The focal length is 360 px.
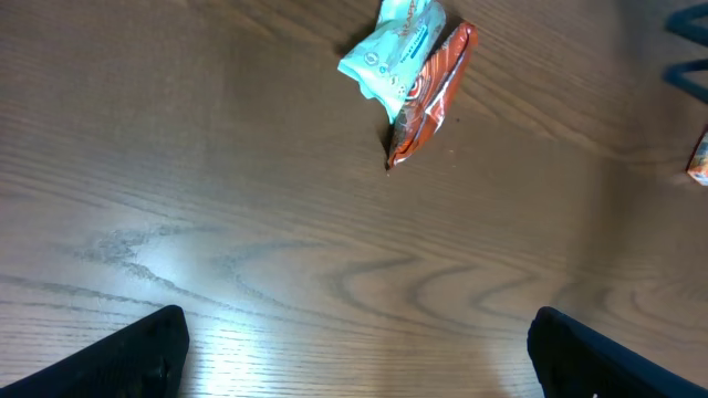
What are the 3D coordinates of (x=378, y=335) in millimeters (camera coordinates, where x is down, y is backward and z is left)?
(156, -413, -26)

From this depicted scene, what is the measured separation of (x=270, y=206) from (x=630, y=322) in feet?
1.974

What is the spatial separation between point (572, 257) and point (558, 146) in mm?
161

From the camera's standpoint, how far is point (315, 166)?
362mm

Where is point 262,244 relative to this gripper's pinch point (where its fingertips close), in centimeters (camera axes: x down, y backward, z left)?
(1.0, -25.8, 9.1)

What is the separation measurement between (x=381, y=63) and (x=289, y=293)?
0.244 meters

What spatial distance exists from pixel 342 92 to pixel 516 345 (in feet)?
1.338

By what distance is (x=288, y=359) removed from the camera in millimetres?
379

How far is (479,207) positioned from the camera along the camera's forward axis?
1.438 feet

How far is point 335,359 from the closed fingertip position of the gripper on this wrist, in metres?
0.336

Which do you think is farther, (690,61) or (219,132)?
(690,61)

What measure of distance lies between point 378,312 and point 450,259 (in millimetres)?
108

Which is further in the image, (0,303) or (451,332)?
(451,332)

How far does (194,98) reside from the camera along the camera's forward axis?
1.034ft

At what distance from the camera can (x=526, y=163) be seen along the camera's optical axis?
455mm

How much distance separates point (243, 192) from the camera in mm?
341

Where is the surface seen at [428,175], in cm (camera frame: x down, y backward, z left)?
(-2.8, -40.8, -8.2)

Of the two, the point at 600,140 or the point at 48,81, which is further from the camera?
the point at 600,140

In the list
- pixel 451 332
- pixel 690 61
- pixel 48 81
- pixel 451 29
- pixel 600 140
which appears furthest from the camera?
pixel 690 61

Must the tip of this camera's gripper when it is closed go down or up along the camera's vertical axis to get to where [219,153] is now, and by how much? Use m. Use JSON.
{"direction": "up", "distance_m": 0.077}

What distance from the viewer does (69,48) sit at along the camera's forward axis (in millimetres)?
280

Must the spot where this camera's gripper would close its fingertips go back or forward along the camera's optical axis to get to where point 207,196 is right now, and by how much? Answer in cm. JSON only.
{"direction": "forward", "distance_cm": 23.5}

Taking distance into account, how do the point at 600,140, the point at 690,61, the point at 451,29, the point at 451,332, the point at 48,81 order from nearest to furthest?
1. the point at 48,81
2. the point at 451,29
3. the point at 451,332
4. the point at 600,140
5. the point at 690,61

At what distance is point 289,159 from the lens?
0.352 m

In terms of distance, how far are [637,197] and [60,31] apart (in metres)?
0.720

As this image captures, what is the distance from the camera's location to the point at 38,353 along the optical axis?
0.299 m

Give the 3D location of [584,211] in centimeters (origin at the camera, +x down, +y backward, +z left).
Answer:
(1.6, -50.4, -32.2)
